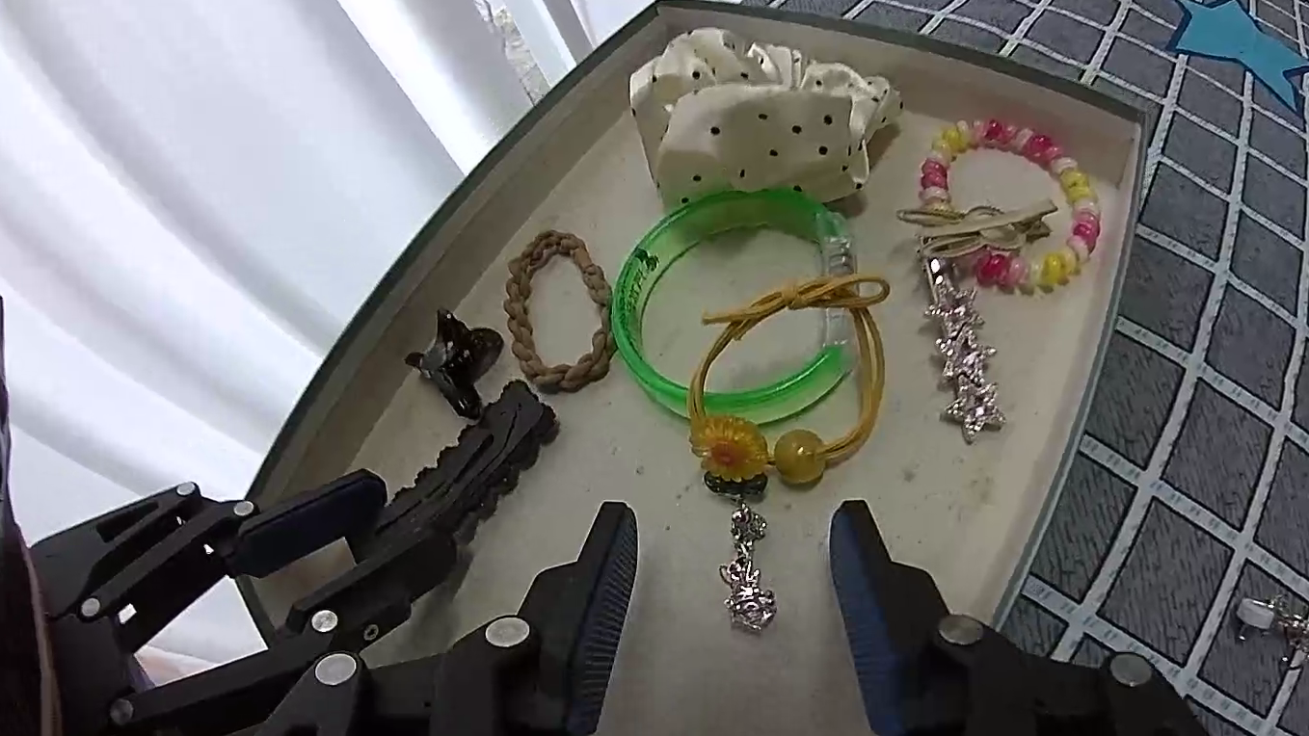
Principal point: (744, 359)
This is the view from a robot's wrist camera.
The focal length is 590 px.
If the camera's axes are x right, y up, z forward, what are the coordinates of the small silver charm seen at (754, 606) relative to the camera, in cm?
Answer: 0.6, -5.9, 13.9
Hey, could you tell me where the sunflower sits relative to the gripper camera? Give me x, y, z in cm, with the axes defined as x right, y up, z forward.
Answer: 0.1, -1.9, 14.2
